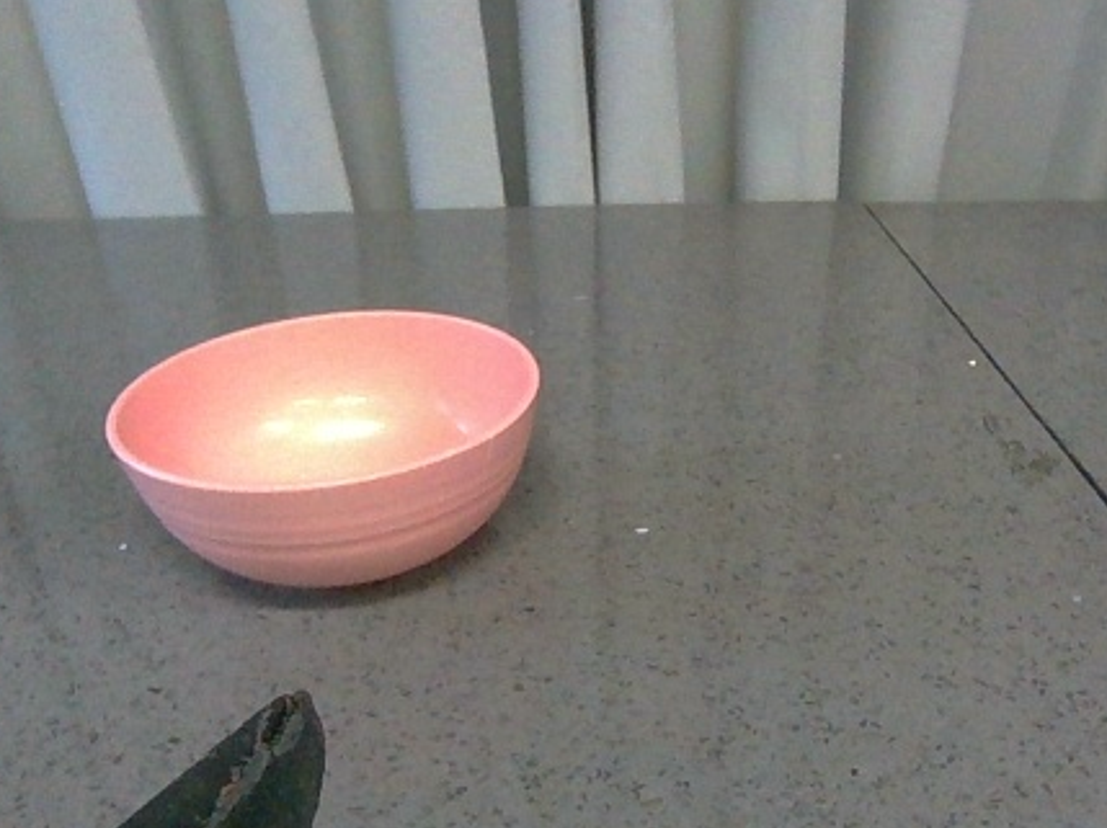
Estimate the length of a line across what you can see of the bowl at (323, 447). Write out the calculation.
Actual size ≈ 11.7 cm
Opposite edges: (119, 462), (531, 438)
Apparent size = √((531 - 119)² + (462 - 438)²) = 413 px
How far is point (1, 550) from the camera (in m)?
0.353
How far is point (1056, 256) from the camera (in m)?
0.619
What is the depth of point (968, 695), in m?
0.285
